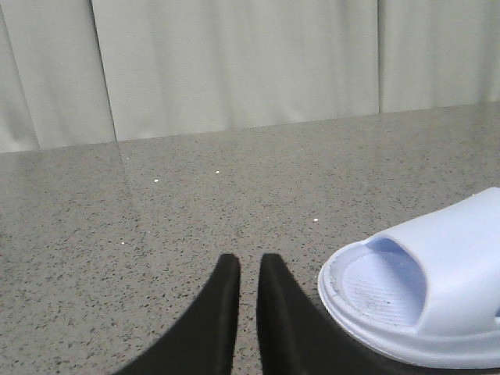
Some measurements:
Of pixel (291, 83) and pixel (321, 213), pixel (321, 213) is lower.
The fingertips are 10 centimeters off the counter.
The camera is 17 centimeters above the counter.
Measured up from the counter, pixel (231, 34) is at 14 centimeters.
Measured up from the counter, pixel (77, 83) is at 10 centimeters.
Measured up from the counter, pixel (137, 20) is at 17 centimeters.
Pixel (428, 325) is 3 centimeters above the counter.
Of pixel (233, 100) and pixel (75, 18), pixel (233, 100) is lower.
